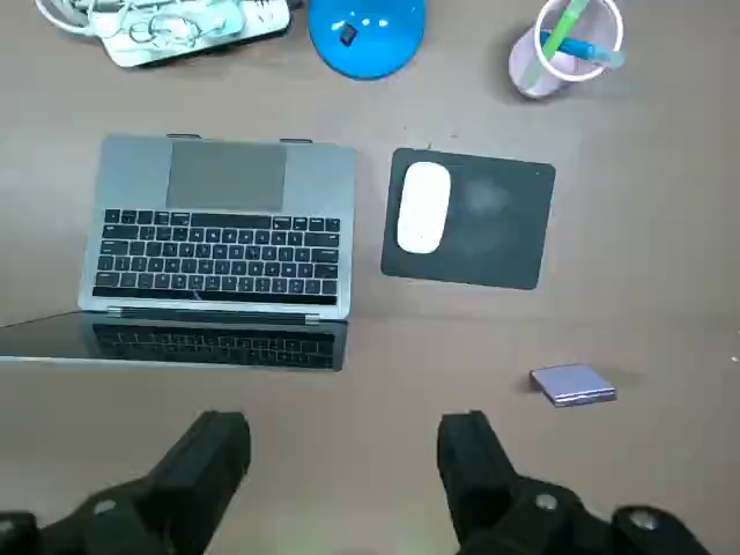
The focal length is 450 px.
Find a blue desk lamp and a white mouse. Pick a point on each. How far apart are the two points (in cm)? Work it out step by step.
Blue desk lamp: pixel (365, 39), depth ≈ 53.2 cm
White mouse: pixel (424, 197), depth ≈ 54.6 cm
Difference in the image plane ≈ 19.9 cm
Depth difference = 54.6 - 53.2 = 1.4 cm
Distance = √(difference in the image plane² + depth difference²) = √(19.9² + 1.4²) = 19.9 cm
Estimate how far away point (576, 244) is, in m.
0.58
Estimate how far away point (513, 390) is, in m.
0.62
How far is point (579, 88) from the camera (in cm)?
55.0
